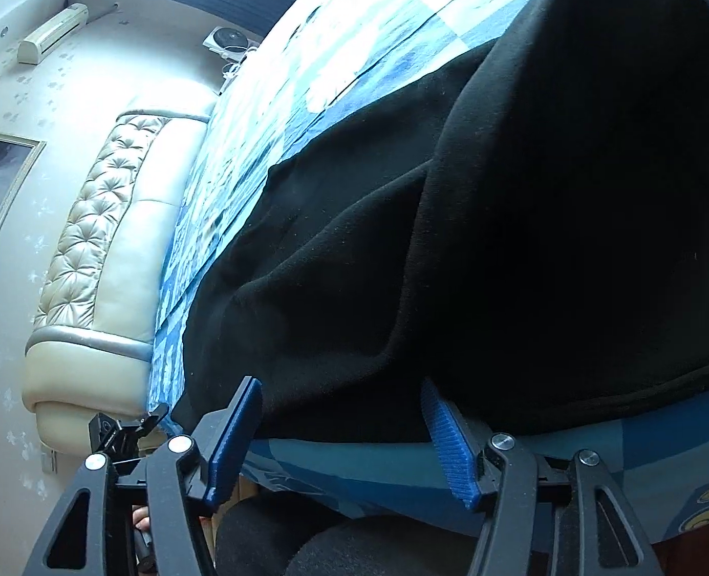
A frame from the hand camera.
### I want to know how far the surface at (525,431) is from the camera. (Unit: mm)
87 millimetres.

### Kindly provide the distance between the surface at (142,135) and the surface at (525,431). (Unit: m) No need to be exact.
About 1.76 metres apart.

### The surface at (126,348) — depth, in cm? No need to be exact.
The camera is 85 centimetres from the surface at (126,348).

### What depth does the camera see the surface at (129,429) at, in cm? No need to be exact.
Around 28 centimetres.

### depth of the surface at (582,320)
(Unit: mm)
The surface at (582,320) sits about 82 millimetres away.

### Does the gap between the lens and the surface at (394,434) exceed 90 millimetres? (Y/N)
Y.

